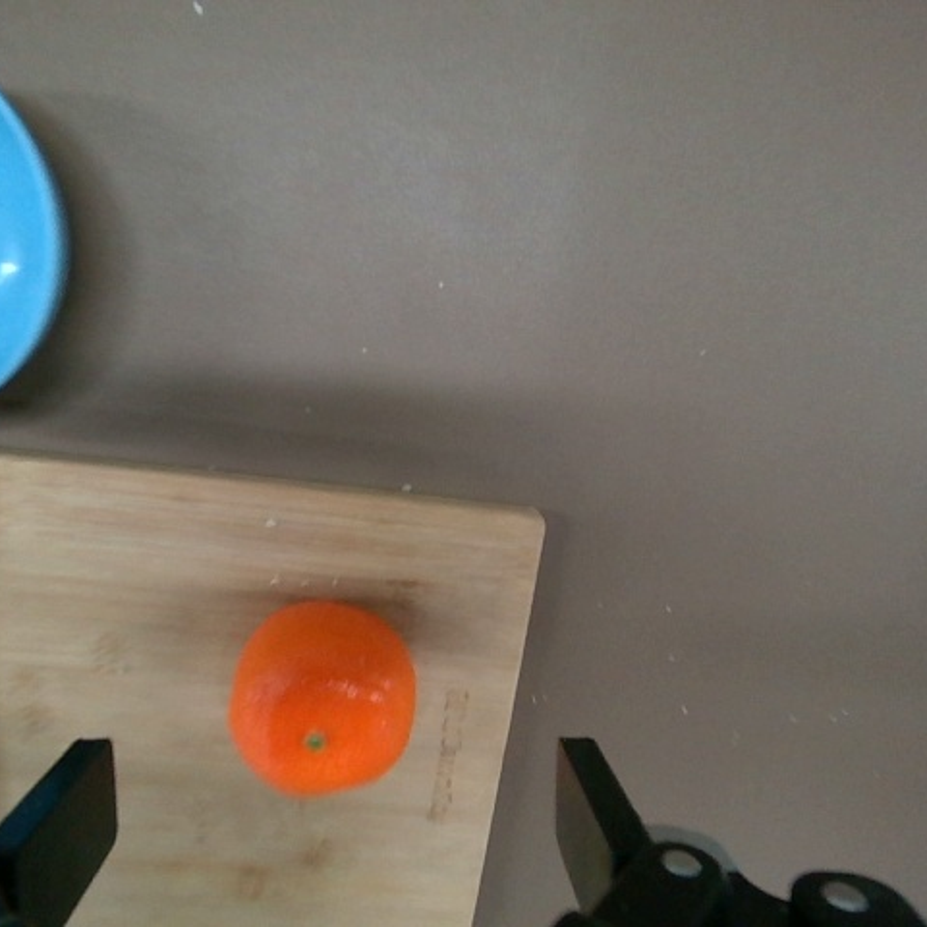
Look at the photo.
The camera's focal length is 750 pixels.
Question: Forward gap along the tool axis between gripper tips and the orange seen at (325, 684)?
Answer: 10.5 cm

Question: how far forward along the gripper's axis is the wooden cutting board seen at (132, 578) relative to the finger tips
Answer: 15.2 cm

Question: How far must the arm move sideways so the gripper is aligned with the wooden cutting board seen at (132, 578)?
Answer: 9.7 cm left

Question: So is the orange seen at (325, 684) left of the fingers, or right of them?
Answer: Left

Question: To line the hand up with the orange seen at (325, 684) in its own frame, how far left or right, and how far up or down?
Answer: 1.1 cm left, 2.4 cm down

